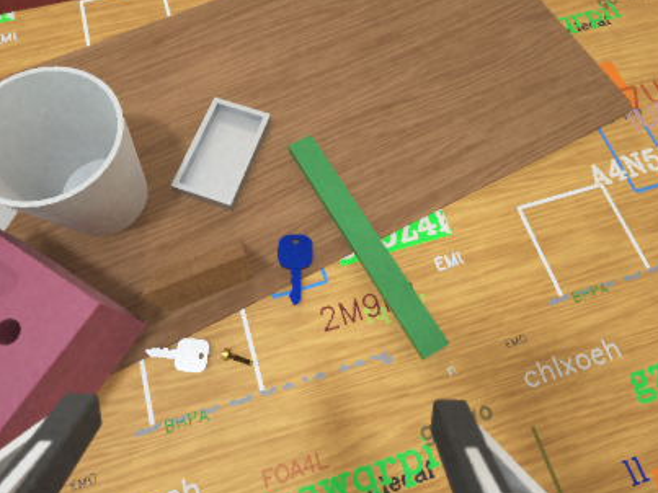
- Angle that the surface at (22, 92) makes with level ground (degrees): 81
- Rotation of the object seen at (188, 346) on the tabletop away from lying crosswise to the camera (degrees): 5
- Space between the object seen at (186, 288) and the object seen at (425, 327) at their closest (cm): 6.4
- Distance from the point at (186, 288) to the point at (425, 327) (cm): 15.1
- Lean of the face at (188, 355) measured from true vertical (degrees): 90
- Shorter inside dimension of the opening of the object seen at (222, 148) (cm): 3.7
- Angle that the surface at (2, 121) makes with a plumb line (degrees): 9
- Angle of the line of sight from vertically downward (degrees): 18
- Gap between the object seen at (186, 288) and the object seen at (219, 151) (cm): 2.2
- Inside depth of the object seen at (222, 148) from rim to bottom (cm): 0.8
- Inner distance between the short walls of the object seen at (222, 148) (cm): 7.0
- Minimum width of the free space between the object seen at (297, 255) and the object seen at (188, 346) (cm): 5.9
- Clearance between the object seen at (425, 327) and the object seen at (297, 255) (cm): 2.1
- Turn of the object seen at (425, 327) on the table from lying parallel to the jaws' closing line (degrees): 59
